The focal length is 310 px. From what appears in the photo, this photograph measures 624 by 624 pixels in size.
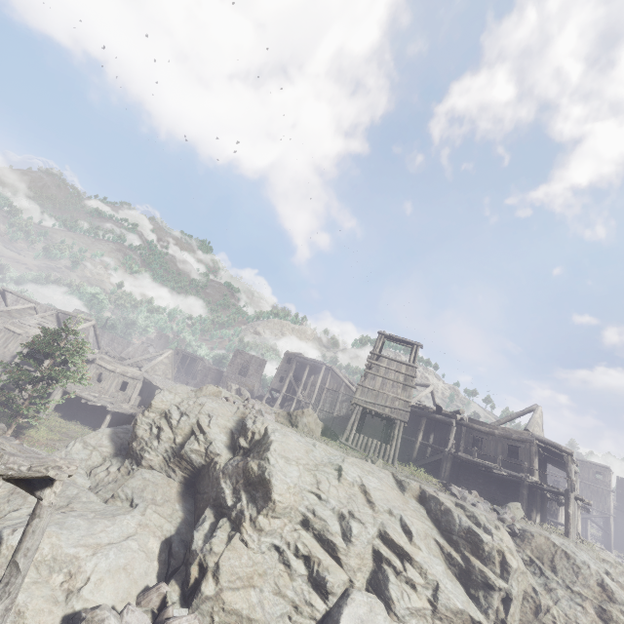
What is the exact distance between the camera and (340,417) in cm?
3984

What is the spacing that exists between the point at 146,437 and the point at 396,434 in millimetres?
14308

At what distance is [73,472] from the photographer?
774 cm

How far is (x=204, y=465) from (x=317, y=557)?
246 inches

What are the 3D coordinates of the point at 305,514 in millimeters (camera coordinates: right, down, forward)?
(-229, 7315, 11281)

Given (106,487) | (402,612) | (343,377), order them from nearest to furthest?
(402,612), (106,487), (343,377)

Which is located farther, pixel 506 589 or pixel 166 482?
pixel 166 482

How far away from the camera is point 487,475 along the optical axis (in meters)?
21.8

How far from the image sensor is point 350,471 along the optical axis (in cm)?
1319

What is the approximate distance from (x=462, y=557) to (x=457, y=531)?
31.4 inches

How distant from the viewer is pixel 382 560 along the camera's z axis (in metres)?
11.1

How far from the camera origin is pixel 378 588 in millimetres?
10633

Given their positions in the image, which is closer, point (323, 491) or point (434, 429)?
point (323, 491)

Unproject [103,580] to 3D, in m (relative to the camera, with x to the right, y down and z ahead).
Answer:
(-6.07, 7.84, 9.10)

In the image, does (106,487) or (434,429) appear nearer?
(106,487)

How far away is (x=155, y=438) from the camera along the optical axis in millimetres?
15023

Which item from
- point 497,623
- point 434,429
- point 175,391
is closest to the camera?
point 497,623

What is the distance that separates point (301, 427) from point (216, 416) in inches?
242

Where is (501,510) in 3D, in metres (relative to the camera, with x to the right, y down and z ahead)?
(9.29, 9.72, 15.29)

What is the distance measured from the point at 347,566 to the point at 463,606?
4.22 metres

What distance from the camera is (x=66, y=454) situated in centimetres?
1516

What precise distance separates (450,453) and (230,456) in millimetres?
16919

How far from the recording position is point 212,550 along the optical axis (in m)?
9.88
